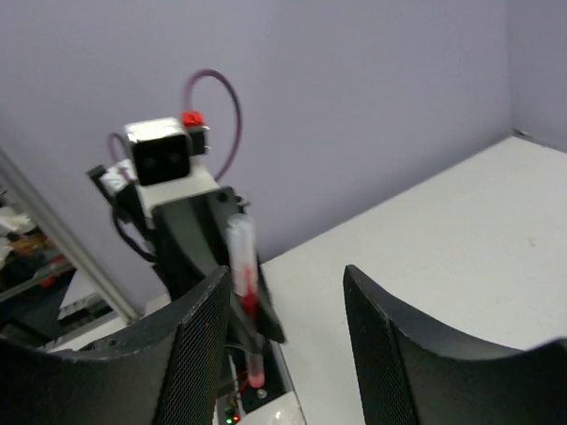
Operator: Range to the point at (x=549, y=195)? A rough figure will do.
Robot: 67 cm or so.
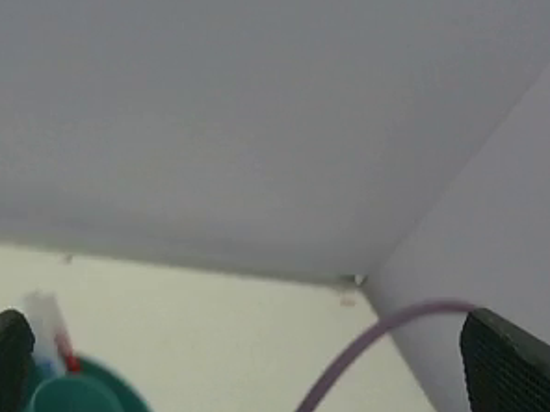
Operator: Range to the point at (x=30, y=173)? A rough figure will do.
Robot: 71 cm or so.
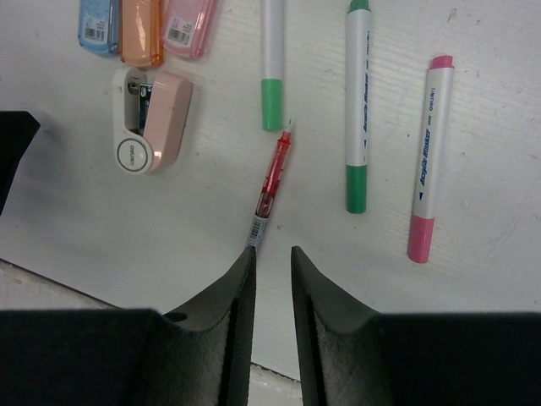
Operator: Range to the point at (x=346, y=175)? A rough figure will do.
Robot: 21 cm or so.
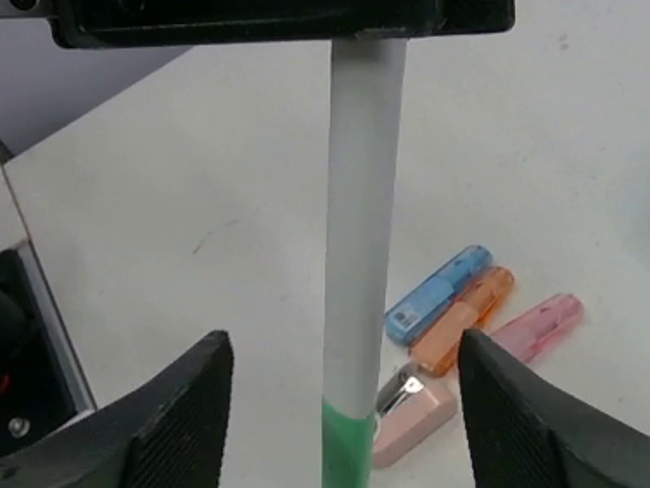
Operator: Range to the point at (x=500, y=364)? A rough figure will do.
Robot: 12 cm or so.
